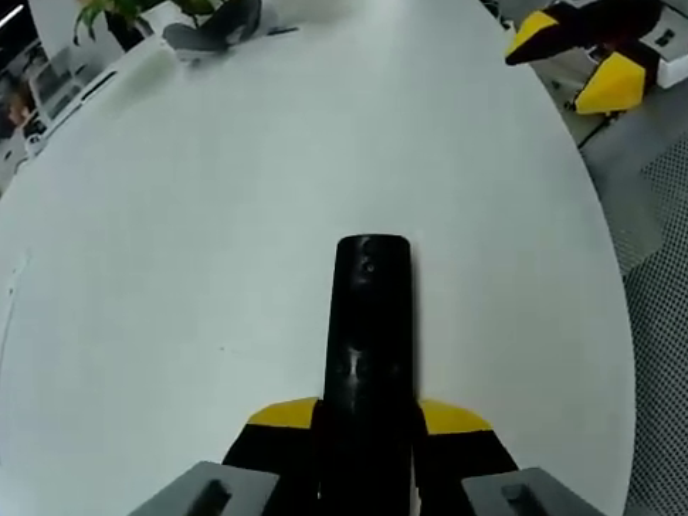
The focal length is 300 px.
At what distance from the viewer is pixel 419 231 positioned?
171 mm

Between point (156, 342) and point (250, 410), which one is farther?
point (156, 342)

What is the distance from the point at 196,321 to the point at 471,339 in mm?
153

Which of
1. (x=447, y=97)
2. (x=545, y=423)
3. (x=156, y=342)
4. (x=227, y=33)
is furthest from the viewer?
(x=227, y=33)

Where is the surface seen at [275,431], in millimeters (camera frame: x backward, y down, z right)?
(-82, 55, -23)

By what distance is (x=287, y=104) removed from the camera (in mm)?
254

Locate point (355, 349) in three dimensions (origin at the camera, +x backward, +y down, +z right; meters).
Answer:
(-0.117, 0.037, 0.004)

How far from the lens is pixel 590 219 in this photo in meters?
0.160

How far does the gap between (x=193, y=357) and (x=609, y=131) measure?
35.1 centimetres

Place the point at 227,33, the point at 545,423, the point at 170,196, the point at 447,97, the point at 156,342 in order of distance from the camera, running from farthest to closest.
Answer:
the point at 227,33 → the point at 447,97 → the point at 170,196 → the point at 156,342 → the point at 545,423

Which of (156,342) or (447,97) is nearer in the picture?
(156,342)

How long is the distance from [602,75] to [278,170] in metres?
0.216

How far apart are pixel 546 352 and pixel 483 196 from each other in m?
0.107

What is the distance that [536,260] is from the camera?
15.3 centimetres

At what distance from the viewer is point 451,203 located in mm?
179

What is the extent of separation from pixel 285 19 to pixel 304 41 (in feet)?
0.345

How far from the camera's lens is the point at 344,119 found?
0.758ft

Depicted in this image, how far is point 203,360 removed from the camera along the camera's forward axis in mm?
148

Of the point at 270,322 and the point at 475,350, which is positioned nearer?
the point at 475,350

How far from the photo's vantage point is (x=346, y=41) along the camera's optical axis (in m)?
0.326

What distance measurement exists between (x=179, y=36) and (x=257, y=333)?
42.6cm

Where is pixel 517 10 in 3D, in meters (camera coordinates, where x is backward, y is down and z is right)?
(-0.744, -1.007, 0.668)

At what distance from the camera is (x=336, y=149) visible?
0.213m
